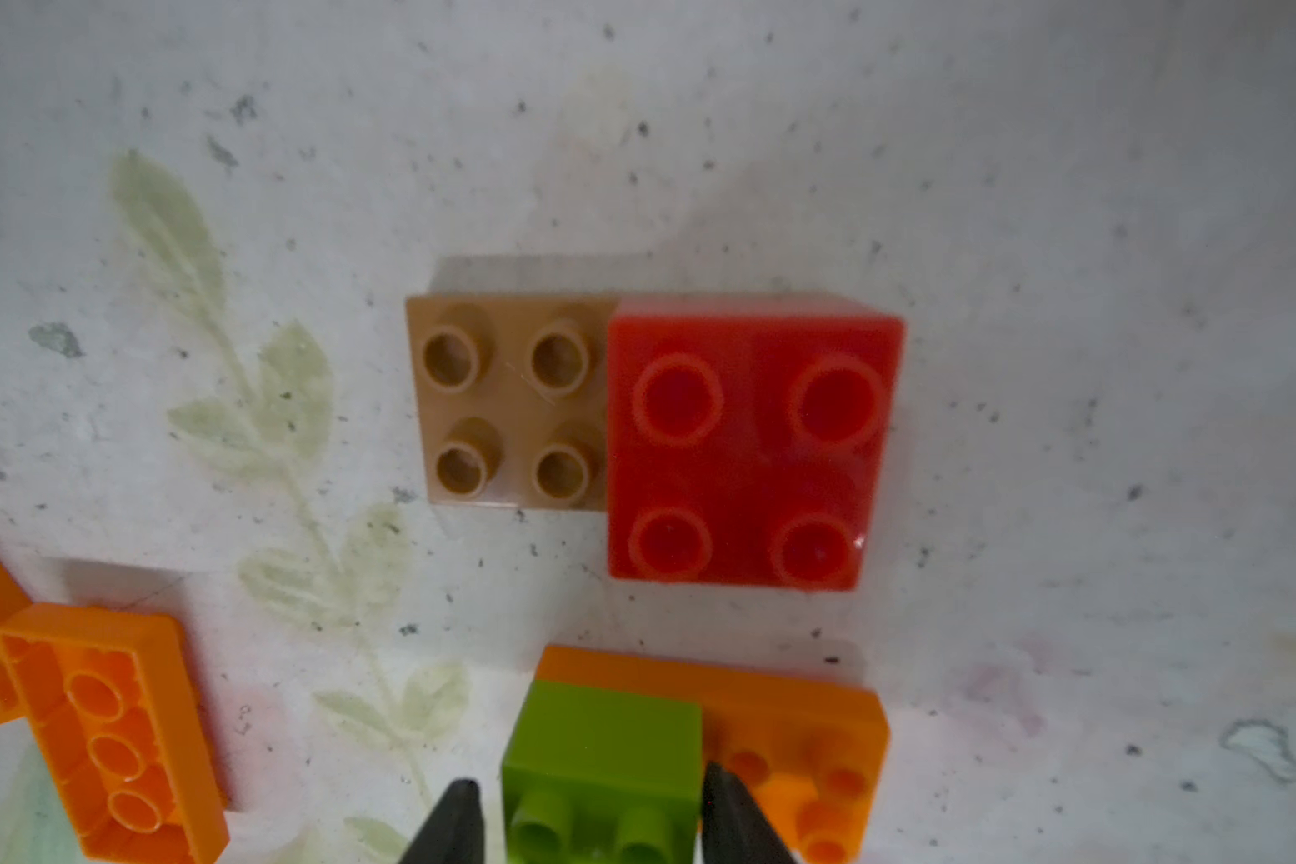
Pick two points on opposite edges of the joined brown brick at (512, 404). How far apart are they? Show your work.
True span ≈ 3.1 cm
Endpoints: (512, 295), (512, 506)
Apparent span = 506 − 295 = 211 px
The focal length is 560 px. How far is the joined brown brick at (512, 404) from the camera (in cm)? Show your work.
Distance = focal length × true span / apparent span = 560 × 3.1 / 211 = 8.2 cm
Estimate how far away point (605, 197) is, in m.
0.083
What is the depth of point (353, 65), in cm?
8.1
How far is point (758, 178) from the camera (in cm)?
8.0
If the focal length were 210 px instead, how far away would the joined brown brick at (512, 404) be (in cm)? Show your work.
Distance = focal length × true span / apparent span = 210 × 3.1 / 211 = 3.1 cm
